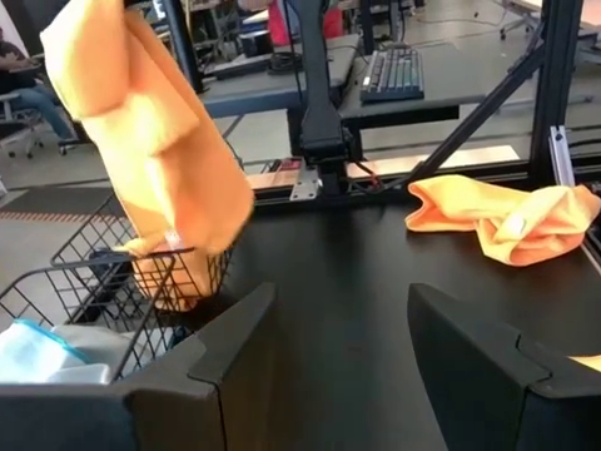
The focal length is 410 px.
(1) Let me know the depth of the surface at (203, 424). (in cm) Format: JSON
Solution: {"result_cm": 5.3}
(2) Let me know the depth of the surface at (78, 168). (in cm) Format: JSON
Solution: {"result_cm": 386.3}
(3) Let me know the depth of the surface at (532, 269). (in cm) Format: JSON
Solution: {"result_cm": 53.0}
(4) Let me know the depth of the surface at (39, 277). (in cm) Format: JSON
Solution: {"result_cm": 238.9}
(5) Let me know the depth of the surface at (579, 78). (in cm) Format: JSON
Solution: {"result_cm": 350.1}
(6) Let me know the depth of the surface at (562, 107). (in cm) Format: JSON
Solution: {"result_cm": 62.0}
